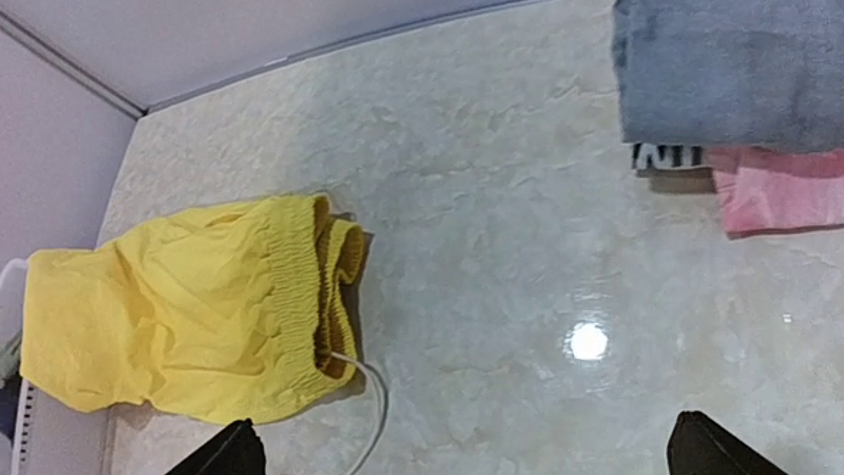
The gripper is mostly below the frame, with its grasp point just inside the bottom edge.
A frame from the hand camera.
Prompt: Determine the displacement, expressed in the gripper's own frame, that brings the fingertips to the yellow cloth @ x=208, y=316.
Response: Left by 25.8 cm, down by 20.7 cm, forward by 29.5 cm.

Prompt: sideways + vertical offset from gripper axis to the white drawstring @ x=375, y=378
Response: Left by 7.2 cm, down by 20.9 cm.

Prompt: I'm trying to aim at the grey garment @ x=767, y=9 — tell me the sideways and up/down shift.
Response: Right by 19.6 cm, up by 9.1 cm.

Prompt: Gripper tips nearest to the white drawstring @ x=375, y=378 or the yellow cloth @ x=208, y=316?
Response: The white drawstring.

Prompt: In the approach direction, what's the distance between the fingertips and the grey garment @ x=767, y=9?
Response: 22.0 cm.

